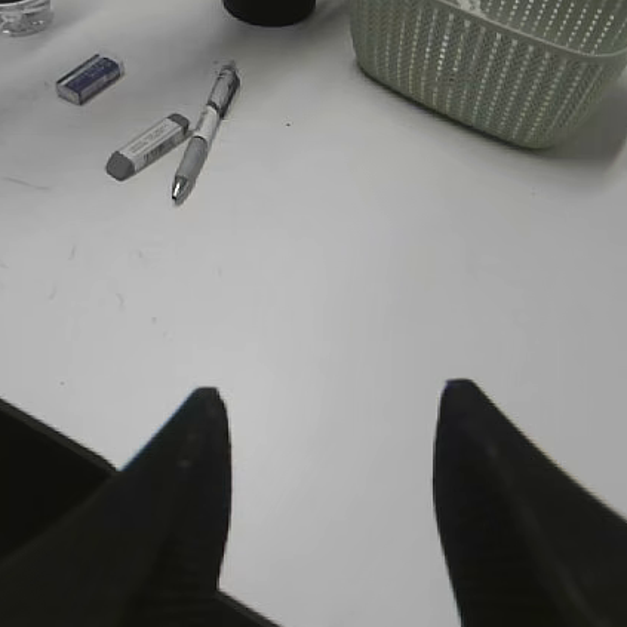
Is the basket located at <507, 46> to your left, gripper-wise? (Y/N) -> N.
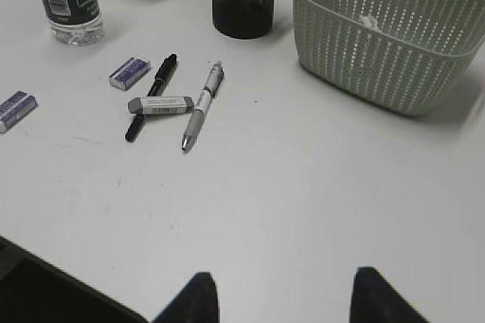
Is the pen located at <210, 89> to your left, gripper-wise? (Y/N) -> Y.
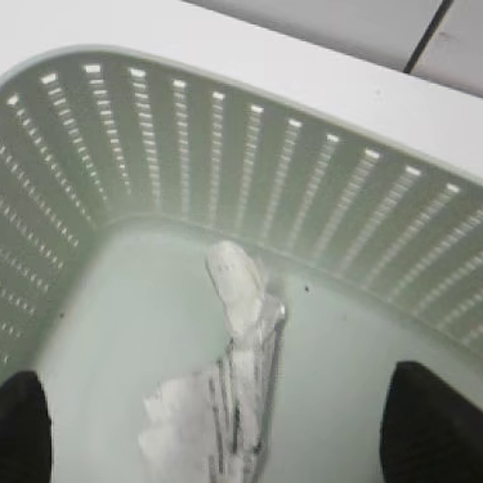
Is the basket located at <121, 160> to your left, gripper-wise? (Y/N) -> Y.
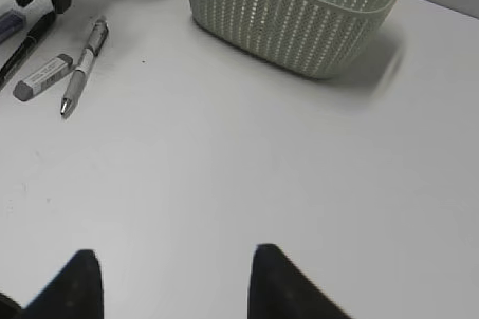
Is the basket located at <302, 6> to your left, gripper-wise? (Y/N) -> N.
